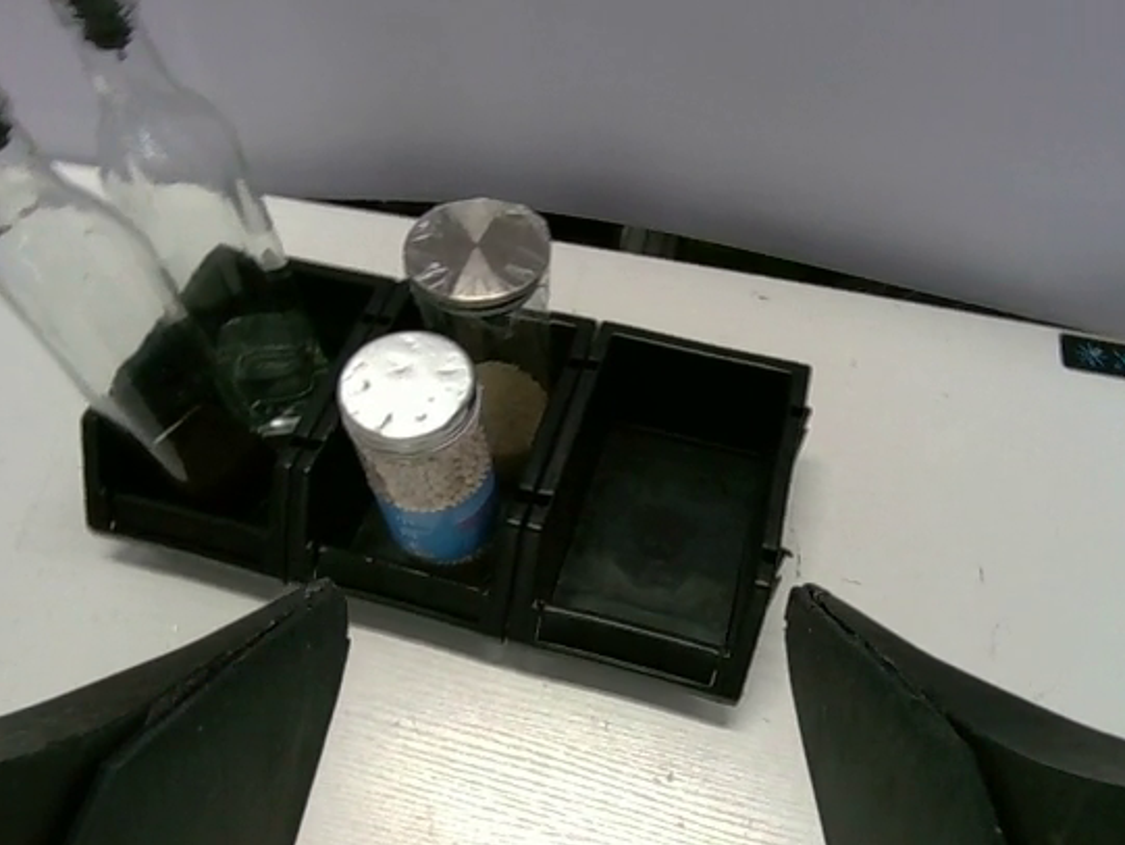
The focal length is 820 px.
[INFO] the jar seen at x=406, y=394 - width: 5.4 centimeters
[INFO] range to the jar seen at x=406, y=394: 33.6 centimeters
